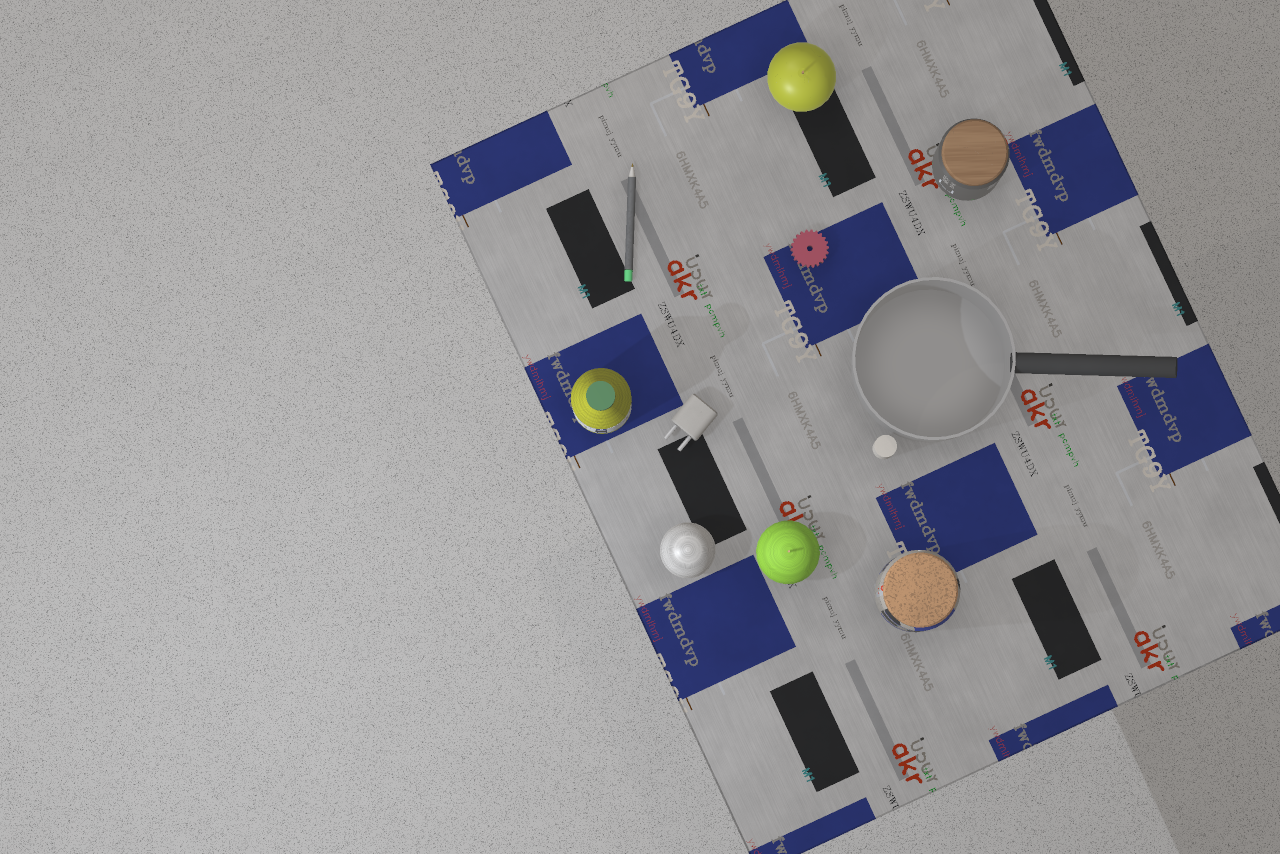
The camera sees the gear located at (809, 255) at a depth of 5.17 meters.
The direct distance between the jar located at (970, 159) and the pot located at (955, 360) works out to 0.24 meters.
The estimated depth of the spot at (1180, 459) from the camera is 5.17 meters.
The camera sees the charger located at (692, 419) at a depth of 5.15 meters.
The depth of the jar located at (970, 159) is 5.05 meters.
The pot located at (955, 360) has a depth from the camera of 5.17 meters.
